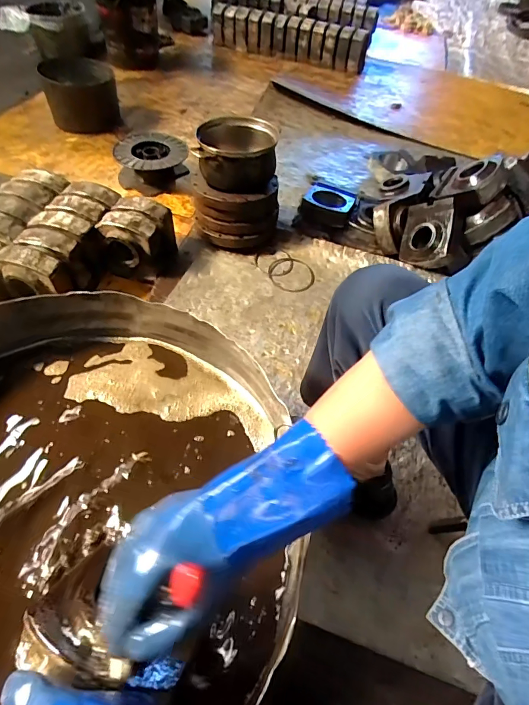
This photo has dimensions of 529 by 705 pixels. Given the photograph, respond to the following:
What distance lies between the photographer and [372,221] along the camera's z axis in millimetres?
1331

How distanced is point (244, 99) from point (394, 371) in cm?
197.2

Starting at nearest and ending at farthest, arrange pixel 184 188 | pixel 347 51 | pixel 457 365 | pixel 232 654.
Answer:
pixel 457 365, pixel 232 654, pixel 184 188, pixel 347 51

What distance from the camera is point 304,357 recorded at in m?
1.067

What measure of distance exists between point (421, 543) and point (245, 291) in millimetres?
752

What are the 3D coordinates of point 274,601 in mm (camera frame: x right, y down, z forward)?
(12, 286, 469)

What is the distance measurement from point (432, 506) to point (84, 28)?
2.708 m

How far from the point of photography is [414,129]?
196.6 cm

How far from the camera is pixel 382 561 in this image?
779mm

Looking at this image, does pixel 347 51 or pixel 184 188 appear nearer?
pixel 184 188

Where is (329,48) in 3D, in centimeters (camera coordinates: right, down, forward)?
(34.7, -162.6, 218.4)

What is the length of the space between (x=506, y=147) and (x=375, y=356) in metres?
2.109

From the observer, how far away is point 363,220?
1330 millimetres

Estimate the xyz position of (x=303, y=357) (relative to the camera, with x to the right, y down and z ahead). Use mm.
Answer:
(103, 13, 1068)

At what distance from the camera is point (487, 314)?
25.7 centimetres

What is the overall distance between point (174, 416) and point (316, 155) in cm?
145.2

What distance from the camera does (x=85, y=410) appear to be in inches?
23.59

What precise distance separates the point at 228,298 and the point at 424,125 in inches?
61.84

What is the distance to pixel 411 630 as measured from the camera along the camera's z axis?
0.722 meters

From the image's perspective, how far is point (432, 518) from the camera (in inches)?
33.65

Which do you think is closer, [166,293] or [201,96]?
[166,293]

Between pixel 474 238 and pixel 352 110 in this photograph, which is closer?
pixel 474 238

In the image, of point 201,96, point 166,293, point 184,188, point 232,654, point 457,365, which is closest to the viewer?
point 457,365
